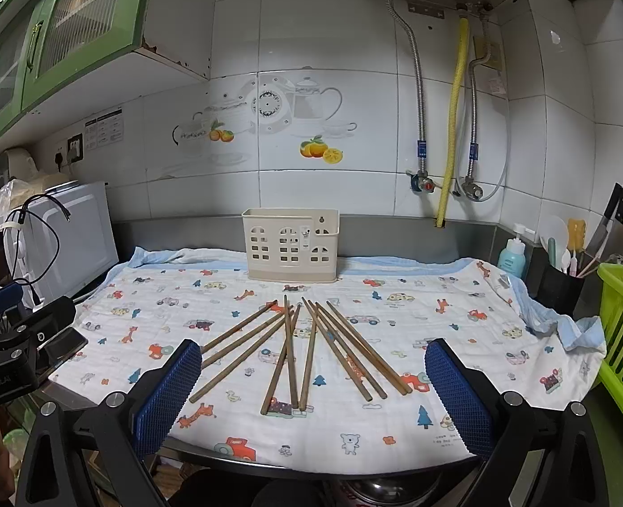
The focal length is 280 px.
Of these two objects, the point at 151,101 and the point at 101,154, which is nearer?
the point at 151,101

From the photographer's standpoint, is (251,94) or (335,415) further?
(251,94)

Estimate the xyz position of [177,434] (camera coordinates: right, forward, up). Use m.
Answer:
(-0.151, 0.232, -0.200)

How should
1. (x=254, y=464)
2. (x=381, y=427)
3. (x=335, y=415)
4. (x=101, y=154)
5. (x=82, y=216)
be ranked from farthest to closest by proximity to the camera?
(x=101, y=154) > (x=82, y=216) > (x=335, y=415) > (x=381, y=427) > (x=254, y=464)

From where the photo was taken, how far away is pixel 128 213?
2.260ft

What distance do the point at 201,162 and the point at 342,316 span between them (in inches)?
19.99

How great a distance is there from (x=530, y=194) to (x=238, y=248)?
0.75 meters

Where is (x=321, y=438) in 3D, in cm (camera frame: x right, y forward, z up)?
(1.0, 24.4, -19.4)

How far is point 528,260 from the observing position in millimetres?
490

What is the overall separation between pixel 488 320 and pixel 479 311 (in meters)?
0.03

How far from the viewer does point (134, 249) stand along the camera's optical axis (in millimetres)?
698

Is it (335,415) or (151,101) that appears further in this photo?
(151,101)

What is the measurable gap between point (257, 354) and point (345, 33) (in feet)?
2.32

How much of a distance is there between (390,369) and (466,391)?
0.29 m

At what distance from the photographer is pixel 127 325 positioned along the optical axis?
0.41 m

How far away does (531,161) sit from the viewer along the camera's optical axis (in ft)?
1.58

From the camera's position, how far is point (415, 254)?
67.9 cm

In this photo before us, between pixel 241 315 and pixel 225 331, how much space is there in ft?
0.17

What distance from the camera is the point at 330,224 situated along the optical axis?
58.4 cm

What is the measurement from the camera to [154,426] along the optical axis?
61 millimetres

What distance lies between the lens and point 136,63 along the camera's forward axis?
1.075ft

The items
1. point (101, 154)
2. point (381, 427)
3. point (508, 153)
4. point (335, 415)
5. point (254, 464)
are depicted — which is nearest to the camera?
point (254, 464)

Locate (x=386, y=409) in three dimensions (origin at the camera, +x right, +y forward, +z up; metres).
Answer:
(0.088, 0.277, -0.181)
